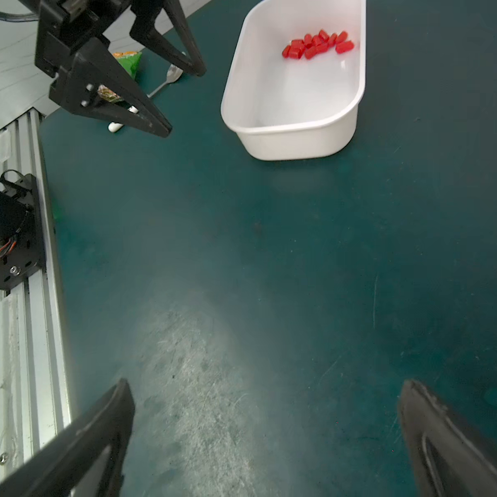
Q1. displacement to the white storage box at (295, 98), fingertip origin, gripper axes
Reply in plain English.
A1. 4.9 centimetres right, 8.2 centimetres up and 39.9 centimetres forward in the hand's frame.

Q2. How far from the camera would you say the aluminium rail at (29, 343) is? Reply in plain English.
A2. It's about 35.4 centimetres away.

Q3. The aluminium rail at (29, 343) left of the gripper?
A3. Yes

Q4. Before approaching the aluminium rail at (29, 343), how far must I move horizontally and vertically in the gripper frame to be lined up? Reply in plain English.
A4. Aligning the claw with the aluminium rail at (29, 343) in the end effector's frame takes 29.6 centimetres left and 17.7 centimetres down.

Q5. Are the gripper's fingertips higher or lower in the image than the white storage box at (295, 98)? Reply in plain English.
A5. The gripper's fingertips are lower in the image.

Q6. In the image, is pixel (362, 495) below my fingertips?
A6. Yes.

